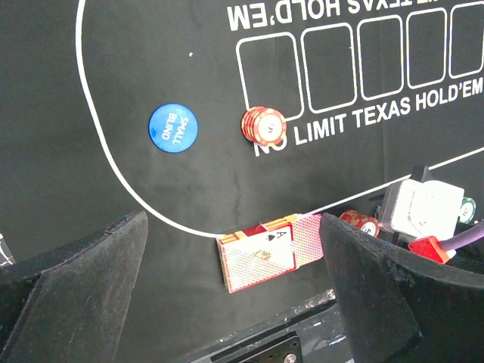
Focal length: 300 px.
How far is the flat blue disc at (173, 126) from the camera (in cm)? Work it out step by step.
Actual size ≈ 5.0 cm
Edges: (173, 103), (173, 153)
Size in the image = 153 - 103 = 50 px
Distance from the camera = focal length * actual size / size in the image = 300 * 5.0 / 50 = 30.0 cm
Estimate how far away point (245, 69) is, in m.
0.32
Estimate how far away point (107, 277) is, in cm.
10.7
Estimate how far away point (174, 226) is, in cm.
32.7
